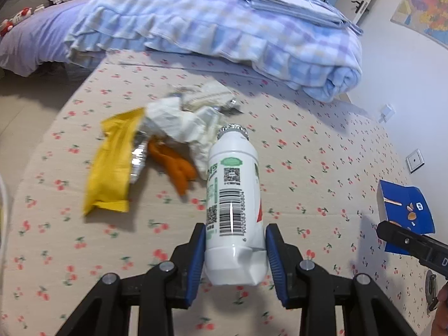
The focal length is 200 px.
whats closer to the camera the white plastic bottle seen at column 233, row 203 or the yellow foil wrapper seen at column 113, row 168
The white plastic bottle
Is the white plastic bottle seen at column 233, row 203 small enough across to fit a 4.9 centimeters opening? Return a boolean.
True
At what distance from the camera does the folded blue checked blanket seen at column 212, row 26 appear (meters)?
0.250 meters
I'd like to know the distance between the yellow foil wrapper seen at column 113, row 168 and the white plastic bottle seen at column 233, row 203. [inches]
4.2 inches
